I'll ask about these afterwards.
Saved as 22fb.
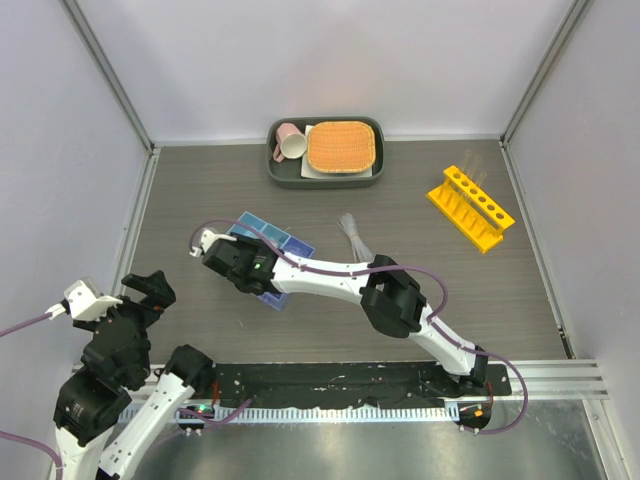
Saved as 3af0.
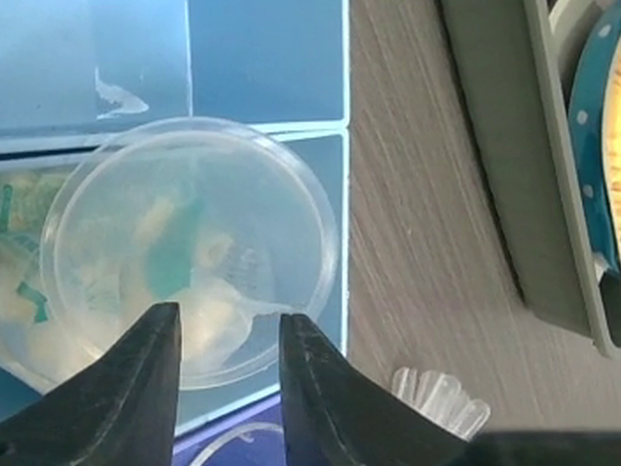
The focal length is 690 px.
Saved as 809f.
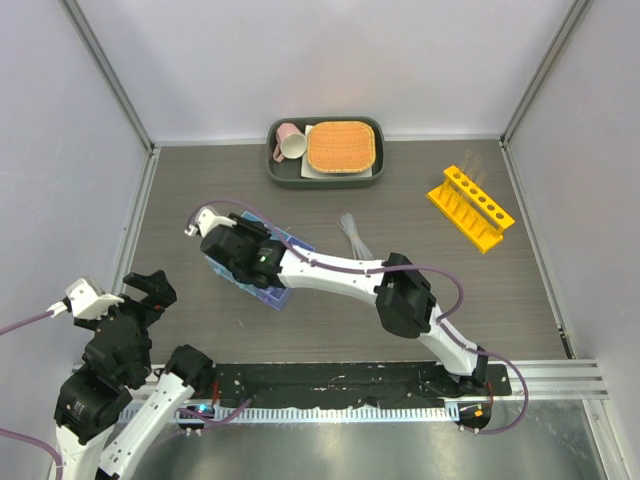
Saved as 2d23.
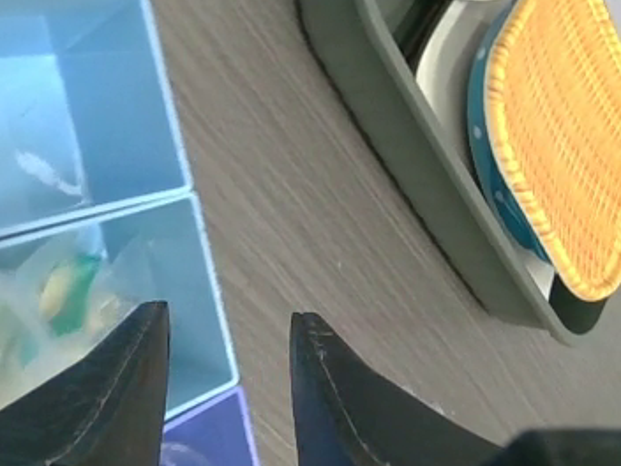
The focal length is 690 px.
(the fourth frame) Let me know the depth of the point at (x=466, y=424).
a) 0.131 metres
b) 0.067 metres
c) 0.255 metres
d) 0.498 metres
d)
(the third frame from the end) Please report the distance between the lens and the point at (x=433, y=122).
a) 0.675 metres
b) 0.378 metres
b)
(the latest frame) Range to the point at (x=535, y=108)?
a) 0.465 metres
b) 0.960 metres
a)
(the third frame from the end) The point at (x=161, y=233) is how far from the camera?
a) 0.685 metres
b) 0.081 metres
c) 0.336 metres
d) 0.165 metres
d)
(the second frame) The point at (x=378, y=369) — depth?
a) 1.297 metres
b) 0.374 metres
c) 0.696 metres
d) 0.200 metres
b)
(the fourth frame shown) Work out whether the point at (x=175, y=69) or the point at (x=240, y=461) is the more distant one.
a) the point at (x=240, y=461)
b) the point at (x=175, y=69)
b)
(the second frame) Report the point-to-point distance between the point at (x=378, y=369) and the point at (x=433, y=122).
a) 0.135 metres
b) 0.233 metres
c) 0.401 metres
a)
